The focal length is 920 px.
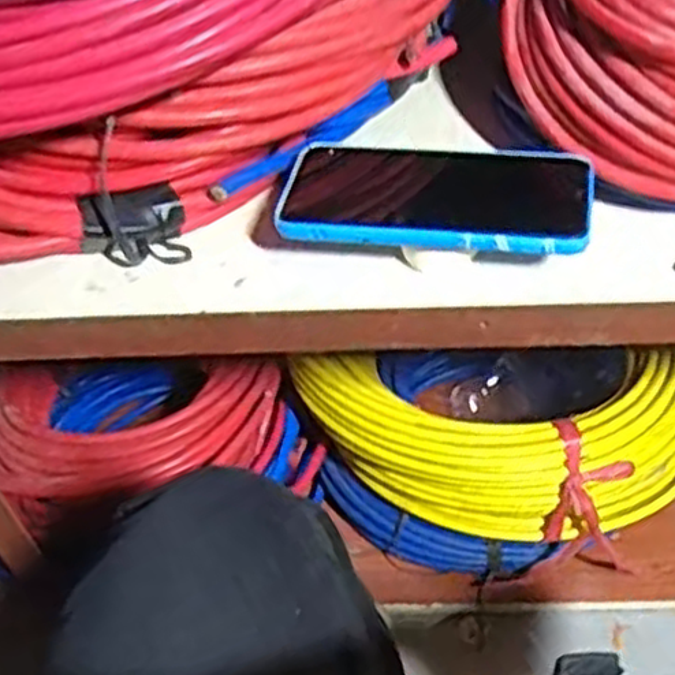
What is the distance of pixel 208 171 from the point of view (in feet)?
1.70

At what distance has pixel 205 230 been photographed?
1.788 ft

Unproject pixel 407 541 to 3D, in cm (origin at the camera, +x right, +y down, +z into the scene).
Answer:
(6.2, 17.9, 78.7)

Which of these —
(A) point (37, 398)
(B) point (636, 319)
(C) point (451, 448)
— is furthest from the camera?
(A) point (37, 398)

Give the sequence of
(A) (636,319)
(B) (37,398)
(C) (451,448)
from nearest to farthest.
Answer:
(A) (636,319), (C) (451,448), (B) (37,398)

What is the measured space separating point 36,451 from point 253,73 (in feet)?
1.33

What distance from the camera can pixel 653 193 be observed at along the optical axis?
19.36 inches

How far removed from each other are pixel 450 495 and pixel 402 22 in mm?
359

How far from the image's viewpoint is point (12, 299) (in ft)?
1.76

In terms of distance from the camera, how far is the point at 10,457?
0.76 m

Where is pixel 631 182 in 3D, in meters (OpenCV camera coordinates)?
(0.157, -0.082, 0.492)

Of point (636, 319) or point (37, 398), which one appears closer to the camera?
point (636, 319)

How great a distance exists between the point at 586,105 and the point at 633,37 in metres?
0.04

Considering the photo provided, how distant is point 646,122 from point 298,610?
0.29 m

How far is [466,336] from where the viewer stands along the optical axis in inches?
18.74

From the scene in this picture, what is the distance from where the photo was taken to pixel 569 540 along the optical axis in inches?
28.87

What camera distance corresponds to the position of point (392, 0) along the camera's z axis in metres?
0.52

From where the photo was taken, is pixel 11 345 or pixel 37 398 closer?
pixel 11 345

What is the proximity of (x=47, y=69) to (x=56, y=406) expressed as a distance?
510mm

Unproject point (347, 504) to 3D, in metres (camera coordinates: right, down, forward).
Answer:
(0.009, 0.150, 0.811)

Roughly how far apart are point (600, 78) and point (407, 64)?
0.15 m

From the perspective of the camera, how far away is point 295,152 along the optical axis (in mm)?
534

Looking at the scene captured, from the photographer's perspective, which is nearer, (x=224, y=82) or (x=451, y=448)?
(x=224, y=82)
